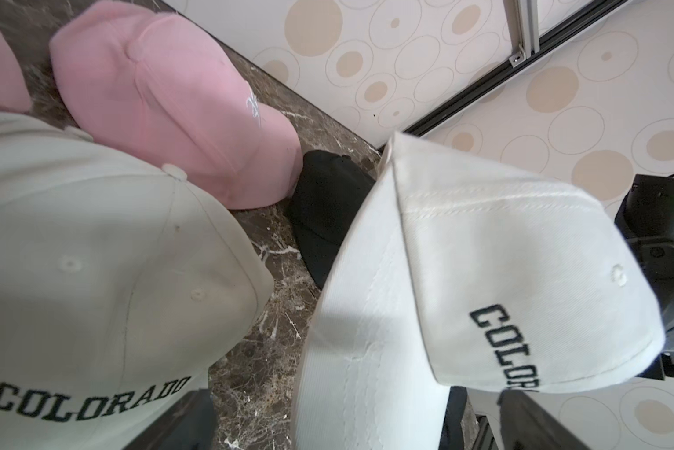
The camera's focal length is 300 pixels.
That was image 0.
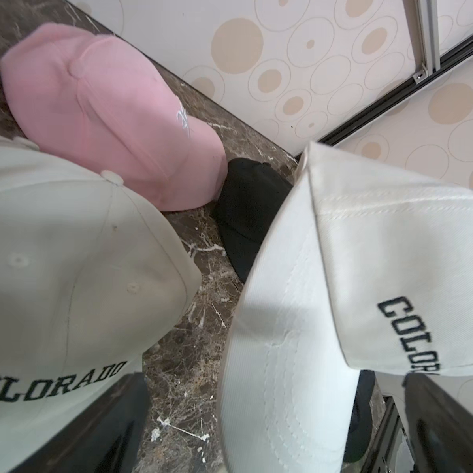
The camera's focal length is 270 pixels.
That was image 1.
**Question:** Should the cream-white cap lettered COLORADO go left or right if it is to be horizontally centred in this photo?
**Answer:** left

